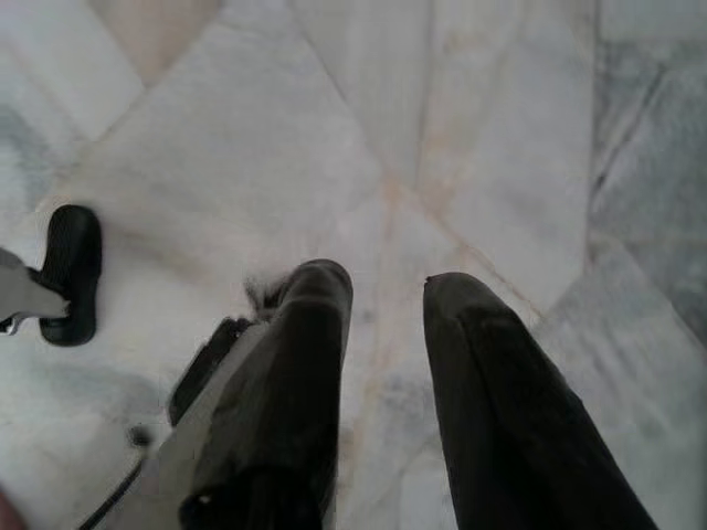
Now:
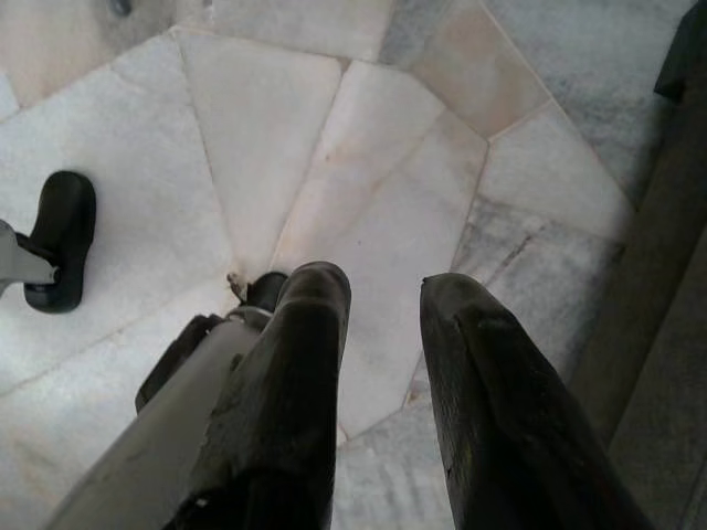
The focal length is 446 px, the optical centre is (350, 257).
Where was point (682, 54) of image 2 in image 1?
out of view
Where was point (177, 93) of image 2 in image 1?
[287, 26]
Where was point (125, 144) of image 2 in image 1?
[251, 90]
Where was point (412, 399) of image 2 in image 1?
[592, 262]
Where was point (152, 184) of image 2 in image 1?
[288, 122]
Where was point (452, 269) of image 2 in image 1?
[595, 122]
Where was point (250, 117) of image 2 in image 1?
[361, 30]
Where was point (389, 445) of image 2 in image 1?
[583, 315]
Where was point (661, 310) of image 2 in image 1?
out of view
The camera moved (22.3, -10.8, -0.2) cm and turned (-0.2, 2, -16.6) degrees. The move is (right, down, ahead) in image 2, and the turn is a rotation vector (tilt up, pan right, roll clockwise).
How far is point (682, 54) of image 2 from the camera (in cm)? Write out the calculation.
In image 1: out of view, so can't triangulate
Depth by eye ≈ 61.2 cm
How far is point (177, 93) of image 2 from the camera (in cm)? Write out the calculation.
In image 1: (287, 26)
Lens distortion: small
Corrected for the turn = (287, 26) rotated by (0.2, -2, 16.6) degrees = (340, 13)
Parallax in x = 340 - 177 = 163 px
Pixels from centre = 340 - 350 = -10 px
Depth = (focal length · move right - pixels from centre · move ahead) / parallax = (446 · 22.3 - (-10) · (-0.2)) / 163 = (9945.8 - 2) / 163 = 9943.8 / 163 = 61.0 cm
